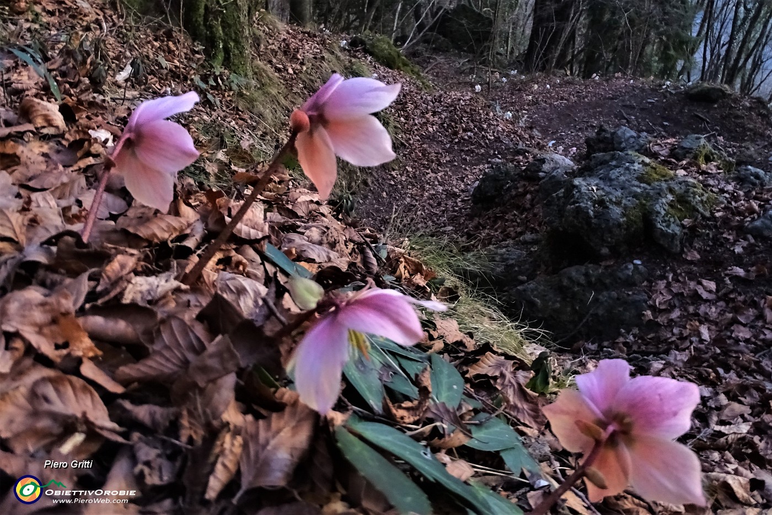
If you measured from the camera, would the flower stem at 239,214 or the pink hellebore flower at 631,432 be closer?
[A] the flower stem
[B] the pink hellebore flower
Answer: [B] the pink hellebore flower
how long the flower petal at 321,363 in real life
[A] 0.03 m
[B] 0.02 m
Answer: [A] 0.03 m
The pink hellebore flower at 631,432 from the curled dry leaf at 275,444, distance?
[A] 0.23 m
[B] 0.13 m
Answer: [B] 0.13 m
The pink hellebore flower at 631,432 width?
[A] 0.26 m
[B] 0.13 m
[C] 0.53 m
[D] 0.06 m
Answer: [D] 0.06 m
